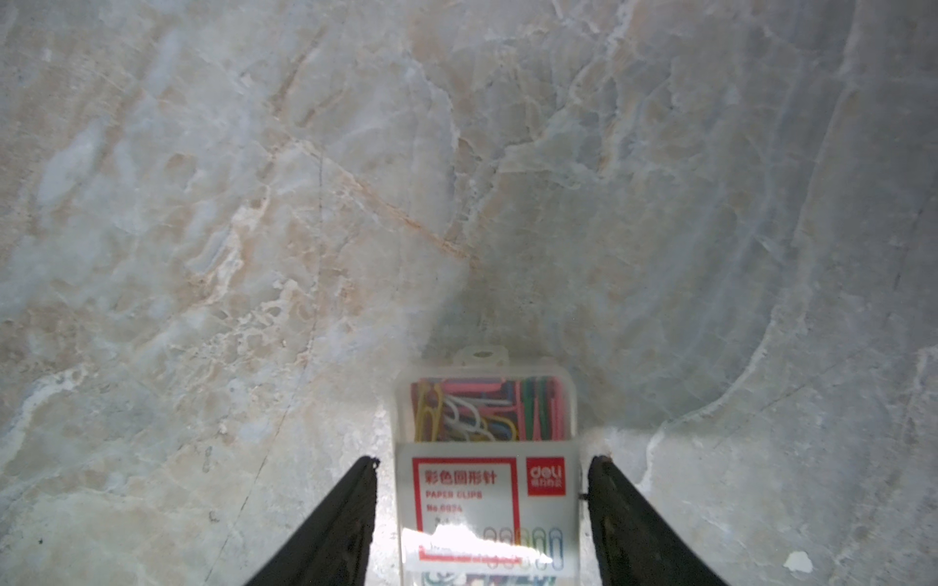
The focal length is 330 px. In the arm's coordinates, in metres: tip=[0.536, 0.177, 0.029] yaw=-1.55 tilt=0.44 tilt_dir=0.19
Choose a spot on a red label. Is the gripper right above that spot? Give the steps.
Red label: at (545, 469)
Spot straight below the gripper: (478, 478)
Error right in the picture ≈ 0.018 m
Error up in the picture ≈ 0.007 m
Picture right, in the arm's axes = (cos(yaw), sin(yaw)) = (cos(-1.55), sin(-1.55)) = (0.021, -1.000)
Picture up, in the arm's axes = (-sin(yaw), cos(yaw)) = (1.000, 0.021)
Move = error right × picture right + error up × picture up = 0.018 × (0.021, -1.000) + 0.007 × (1.000, 0.021) = (0.007, -0.018) m
New position = tip + move = (0.536, 0.177) + (0.007, -0.018) = (0.543, 0.159) m
Length of the move = √(0.007² + (-0.018)²) = 0.019 m
Lined up (within 0.02 m)? 0.019 < 0.02, so yes
